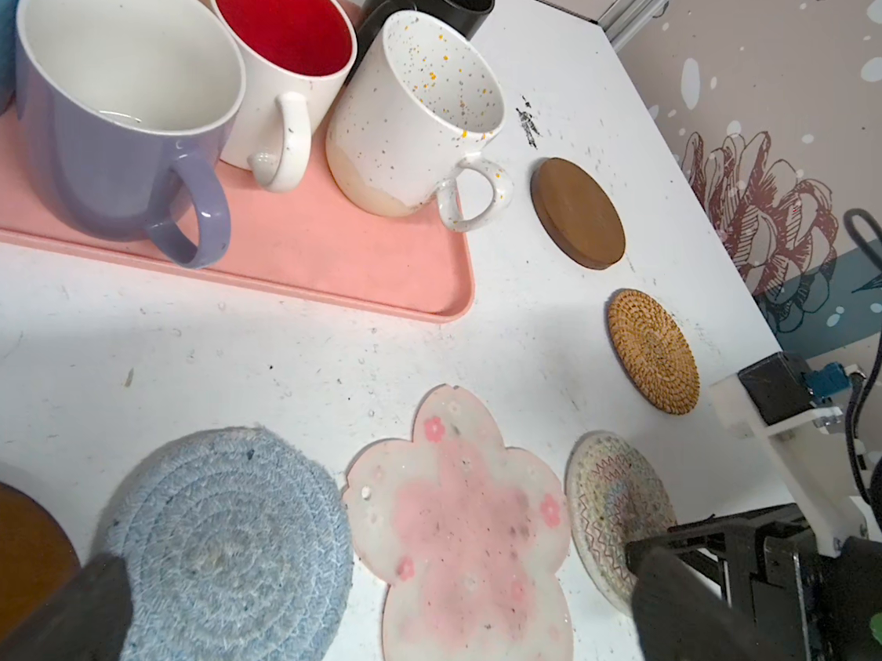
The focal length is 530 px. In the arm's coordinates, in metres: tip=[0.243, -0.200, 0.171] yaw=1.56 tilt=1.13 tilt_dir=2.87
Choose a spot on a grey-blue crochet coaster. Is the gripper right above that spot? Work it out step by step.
Grey-blue crochet coaster: at (227, 527)
Going straight down, the gripper lands at: (177, 622)
Offset right in the image ≈ 0.015 m
Offset up in the image ≈ 0.033 m
Image right, in the arm's axes = (cos(yaw), sin(yaw)) = (cos(1.56), sin(1.56)) = (0.011, 1.000)
Image up, in the arm's axes = (-sin(yaw), cos(yaw)) = (-1.000, 0.011)
Move = offset right · image right + offset up · image up = 0.015 · (0.011, 1.000) + 0.033 · (-1.000, 0.011) = (-0.033, 0.015) m
Target = tip + move = (0.243, -0.200) + (-0.033, 0.015) = (0.210, -0.185) m
Distance to move = √((-0.033)² + 0.015²) = 0.036 m
Lined up (within 0.02 m)? 0.036 ≥ 0.02, so no
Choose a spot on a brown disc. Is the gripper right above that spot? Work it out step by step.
Brown disc: at (656, 357)
Going straight down, the gripper lands at: (177, 622)
Offset right in the image ≈ 0.363 m
Offset up in the image ≈ 0.188 m
Image right, in the arm's axes = (cos(yaw), sin(yaw)) = (cos(1.56), sin(1.56)) = (0.011, 1.000)
Image up, in the arm's axes = (-sin(yaw), cos(yaw)) = (-1.000, 0.011)
Move = offset right · image right + offset up · image up = 0.363 · (0.011, 1.000) + 0.188 · (-1.000, 0.011) = (-0.184, 0.365) m
Target = tip + move = (0.243, -0.200) + (-0.184, 0.365) = (0.059, 0.165) m
Distance to move = √((-0.184)² + 0.365²) = 0.409 m
Lined up (within 0.02 m)? 0.409 ≥ 0.02, so no
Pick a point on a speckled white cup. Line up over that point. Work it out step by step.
Speckled white cup: at (420, 109)
Going straight down, the gripper lands at: (177, 622)
Offset right in the image ≈ 0.062 m
Offset up in the image ≈ 0.216 m
Image right, in the arm's axes = (cos(yaw), sin(yaw)) = (cos(1.56), sin(1.56)) = (0.011, 1.000)
Image up, in the arm's axes = (-sin(yaw), cos(yaw)) = (-1.000, 0.011)
Move = offset right · image right + offset up · image up = 0.062 · (0.011, 1.000) + 0.216 · (-1.000, 0.011) = (-0.215, 0.064) m
Target = tip + move = (0.243, -0.200) + (-0.215, 0.064) = (0.028, -0.136) m
Distance to move = √((-0.215)² + 0.064²) = 0.224 m
Already lined up (within 0.02 m)? 0.224 ≥ 0.02, so no
